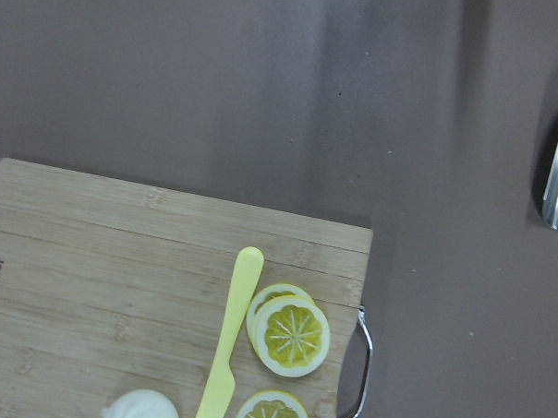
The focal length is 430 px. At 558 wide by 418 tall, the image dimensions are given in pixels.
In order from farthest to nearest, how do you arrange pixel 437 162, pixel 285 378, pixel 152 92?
pixel 152 92 > pixel 437 162 > pixel 285 378

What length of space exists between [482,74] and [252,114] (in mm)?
206

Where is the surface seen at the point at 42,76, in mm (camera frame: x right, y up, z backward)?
(-220, 124, -400)

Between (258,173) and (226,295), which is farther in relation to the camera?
(258,173)

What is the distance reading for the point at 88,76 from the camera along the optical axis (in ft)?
1.30

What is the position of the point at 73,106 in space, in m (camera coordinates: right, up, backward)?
(-0.189, 0.094, -0.394)

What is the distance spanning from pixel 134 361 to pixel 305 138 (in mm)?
236

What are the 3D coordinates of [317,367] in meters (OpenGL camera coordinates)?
(0.031, -0.126, -0.340)

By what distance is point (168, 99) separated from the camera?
39.0 centimetres

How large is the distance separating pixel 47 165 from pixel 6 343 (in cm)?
15.6

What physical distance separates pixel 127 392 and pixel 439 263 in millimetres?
277

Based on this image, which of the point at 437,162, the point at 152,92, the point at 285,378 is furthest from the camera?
the point at 152,92

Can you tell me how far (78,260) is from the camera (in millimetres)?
362

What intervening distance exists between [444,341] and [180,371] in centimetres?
21.8

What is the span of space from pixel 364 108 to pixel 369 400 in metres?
0.25

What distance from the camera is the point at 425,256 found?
1.181ft

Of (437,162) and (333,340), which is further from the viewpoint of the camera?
(437,162)

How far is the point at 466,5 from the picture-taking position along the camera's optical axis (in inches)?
15.01

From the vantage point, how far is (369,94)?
1.240ft

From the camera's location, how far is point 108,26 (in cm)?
40.1

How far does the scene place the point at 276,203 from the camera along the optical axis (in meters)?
0.37

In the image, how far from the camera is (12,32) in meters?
0.41
